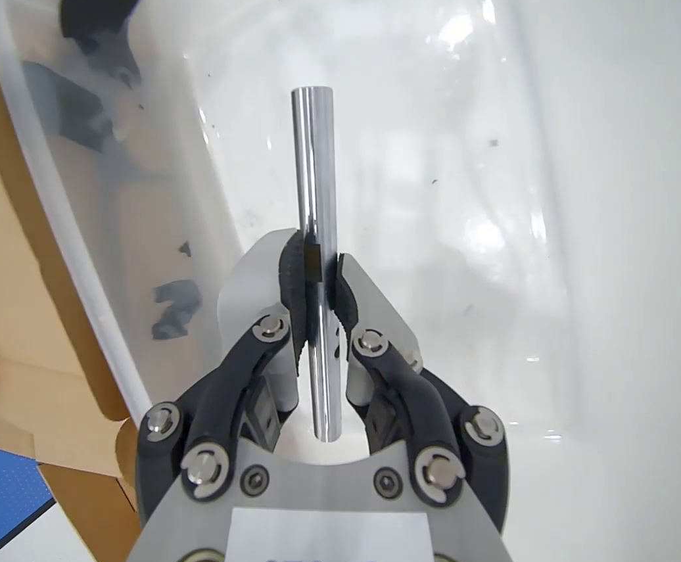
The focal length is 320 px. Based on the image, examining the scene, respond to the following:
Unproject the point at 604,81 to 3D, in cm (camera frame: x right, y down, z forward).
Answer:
(10.9, -8.1, 12.4)

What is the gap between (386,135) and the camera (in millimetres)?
156

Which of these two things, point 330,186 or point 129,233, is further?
point 129,233

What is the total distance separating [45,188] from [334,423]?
16.0 centimetres

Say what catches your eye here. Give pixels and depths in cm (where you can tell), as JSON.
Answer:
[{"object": "clear plastic tray", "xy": [57, 218]}, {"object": "polished steel rod", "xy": [315, 171], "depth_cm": 11.0}]

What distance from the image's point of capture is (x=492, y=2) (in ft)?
0.413

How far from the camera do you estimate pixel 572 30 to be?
12.1cm

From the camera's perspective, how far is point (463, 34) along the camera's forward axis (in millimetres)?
133

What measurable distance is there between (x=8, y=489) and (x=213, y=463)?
10.137 ft

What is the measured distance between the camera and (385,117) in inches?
6.06

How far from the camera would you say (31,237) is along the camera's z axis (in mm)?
114

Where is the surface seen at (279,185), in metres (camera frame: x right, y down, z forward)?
(-0.037, -0.057, 0.183)

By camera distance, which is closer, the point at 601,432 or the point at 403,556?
the point at 403,556

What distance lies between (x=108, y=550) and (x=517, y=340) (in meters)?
0.513

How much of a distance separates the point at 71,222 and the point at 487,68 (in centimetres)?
19.3

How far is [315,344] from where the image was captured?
5.14 inches

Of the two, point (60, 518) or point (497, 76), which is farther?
point (60, 518)

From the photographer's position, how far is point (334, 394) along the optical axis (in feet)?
0.461
